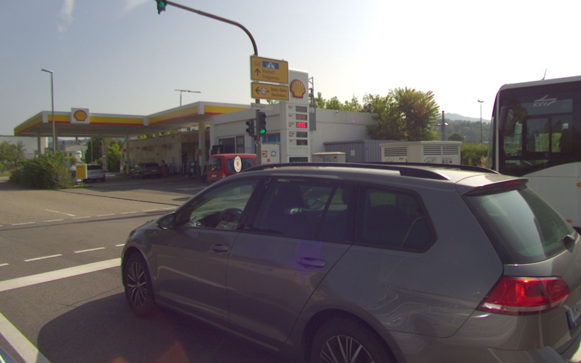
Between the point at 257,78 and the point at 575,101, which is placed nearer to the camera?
the point at 575,101

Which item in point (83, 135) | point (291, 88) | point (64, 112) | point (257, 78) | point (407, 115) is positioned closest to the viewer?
point (257, 78)

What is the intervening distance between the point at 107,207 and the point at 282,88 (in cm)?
750

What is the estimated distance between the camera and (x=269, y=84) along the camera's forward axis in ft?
50.1

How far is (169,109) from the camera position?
3154cm

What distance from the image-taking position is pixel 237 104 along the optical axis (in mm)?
29118

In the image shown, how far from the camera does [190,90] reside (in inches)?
2066

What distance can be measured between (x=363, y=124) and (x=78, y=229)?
1902cm

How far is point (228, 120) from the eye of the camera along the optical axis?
86.7ft

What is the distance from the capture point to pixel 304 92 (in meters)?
17.3

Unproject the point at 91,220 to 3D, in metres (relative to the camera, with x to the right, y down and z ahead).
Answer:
(-5.22, 0.98, 11.12)

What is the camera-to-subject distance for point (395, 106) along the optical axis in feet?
80.4

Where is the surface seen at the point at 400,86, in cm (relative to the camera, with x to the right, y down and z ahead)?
(669, -561, 2382)

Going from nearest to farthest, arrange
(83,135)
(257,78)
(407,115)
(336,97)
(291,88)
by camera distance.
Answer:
(257,78) → (291,88) → (407,115) → (336,97) → (83,135)

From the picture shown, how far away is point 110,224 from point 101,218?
1.59 m

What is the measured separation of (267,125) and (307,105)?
637 cm

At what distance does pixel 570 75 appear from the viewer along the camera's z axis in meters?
7.49

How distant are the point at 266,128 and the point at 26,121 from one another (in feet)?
86.3

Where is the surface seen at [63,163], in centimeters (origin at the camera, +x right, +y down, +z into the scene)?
(-1596, -127, 2969)

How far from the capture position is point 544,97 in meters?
7.10

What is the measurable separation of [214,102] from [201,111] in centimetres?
115

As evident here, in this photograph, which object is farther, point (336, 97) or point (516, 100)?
point (336, 97)

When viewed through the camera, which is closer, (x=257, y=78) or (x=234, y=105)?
(x=257, y=78)
